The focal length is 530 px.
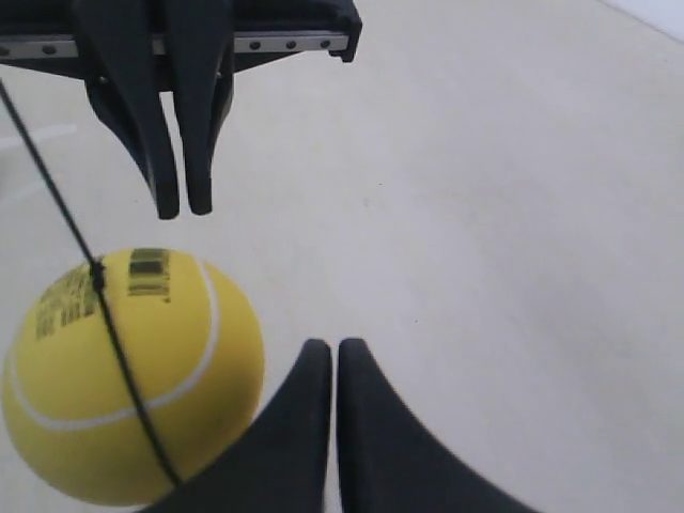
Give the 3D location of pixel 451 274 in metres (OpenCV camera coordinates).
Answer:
(0.071, 0.025, 0.338)

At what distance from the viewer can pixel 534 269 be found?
1.108ft

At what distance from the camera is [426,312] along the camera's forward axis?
315mm

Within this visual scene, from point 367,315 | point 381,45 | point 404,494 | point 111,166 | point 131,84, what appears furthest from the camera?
point 381,45

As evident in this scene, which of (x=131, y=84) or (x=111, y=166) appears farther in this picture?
(x=111, y=166)

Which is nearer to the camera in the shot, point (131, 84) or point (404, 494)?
point (404, 494)

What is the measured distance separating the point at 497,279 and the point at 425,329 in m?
0.062

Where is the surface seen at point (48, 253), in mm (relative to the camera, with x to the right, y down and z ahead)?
(-201, 13, 366)

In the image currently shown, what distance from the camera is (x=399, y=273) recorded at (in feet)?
1.117

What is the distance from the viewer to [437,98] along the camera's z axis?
0.506 m

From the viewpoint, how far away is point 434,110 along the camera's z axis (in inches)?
19.28

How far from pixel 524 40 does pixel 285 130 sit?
31.2 centimetres

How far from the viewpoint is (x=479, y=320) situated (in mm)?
310

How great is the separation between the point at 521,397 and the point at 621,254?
0.135 meters

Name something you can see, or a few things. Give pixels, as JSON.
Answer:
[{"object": "ball", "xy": [119, 385]}]

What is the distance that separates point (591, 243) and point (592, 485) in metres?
0.166

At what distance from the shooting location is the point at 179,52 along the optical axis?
0.487 ft

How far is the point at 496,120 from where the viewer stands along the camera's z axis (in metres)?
0.474
